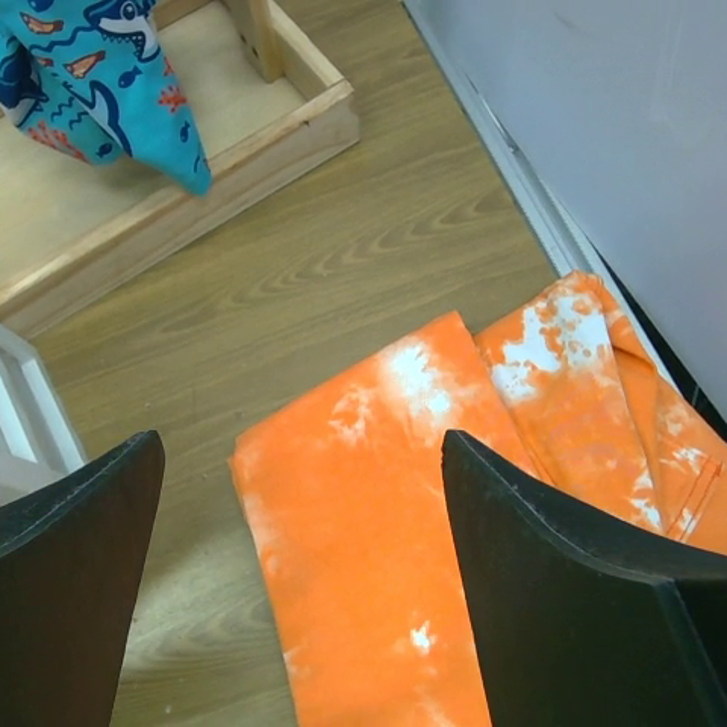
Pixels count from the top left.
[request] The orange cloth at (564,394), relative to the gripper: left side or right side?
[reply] Right.
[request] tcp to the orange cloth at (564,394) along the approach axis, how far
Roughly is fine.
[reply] 5 inches.
